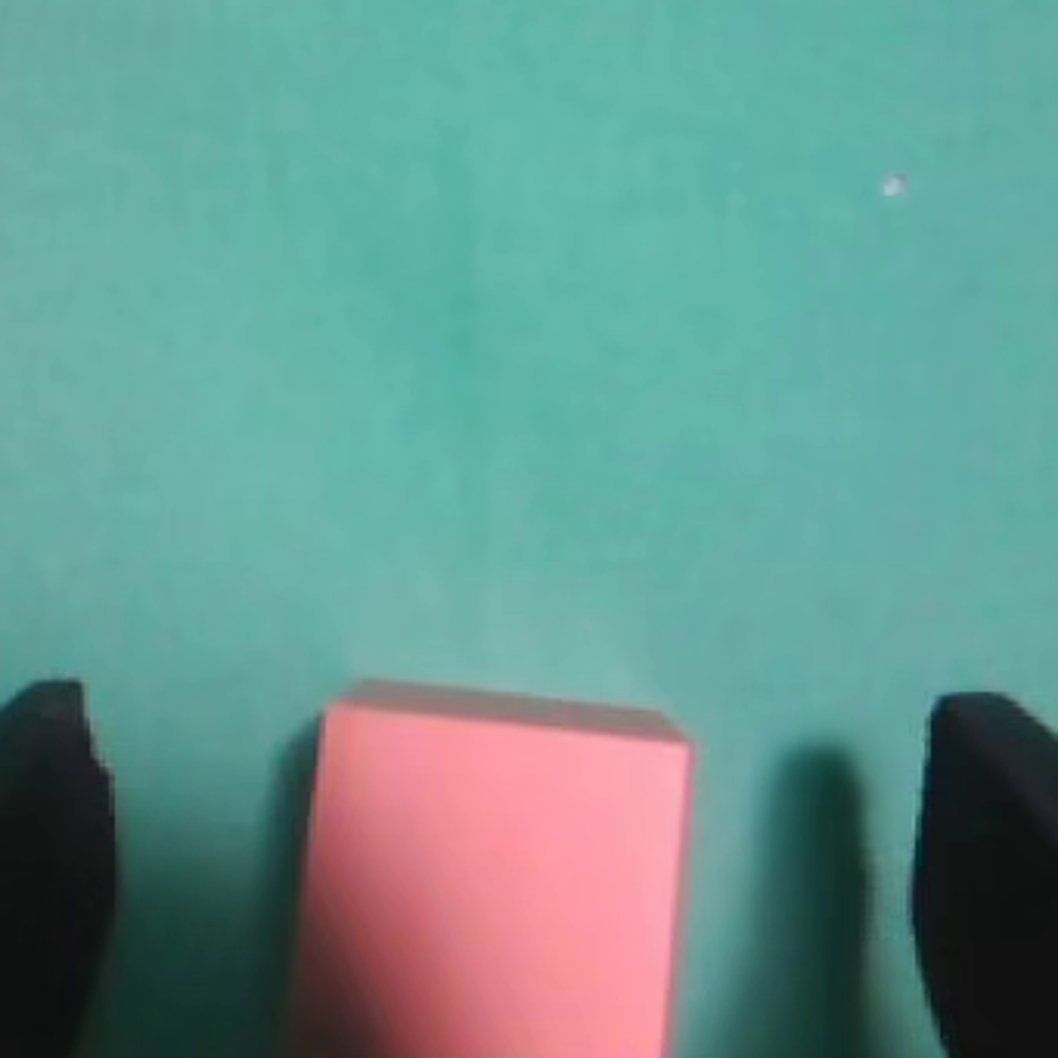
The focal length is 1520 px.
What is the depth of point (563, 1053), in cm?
11.7
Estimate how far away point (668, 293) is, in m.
0.16
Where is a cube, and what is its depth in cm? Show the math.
Location: (494, 845)
Edges: (301, 893), (681, 934)
Size in the image = sqrt((681 - 301)^2 + (934 - 893)^2) = 382 px
Actual size: about 3.0 cm
Depth = focal length * actual size / size in the image = 1520 * 3.0 / 382 = 11.9 cm
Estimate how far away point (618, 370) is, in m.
0.15
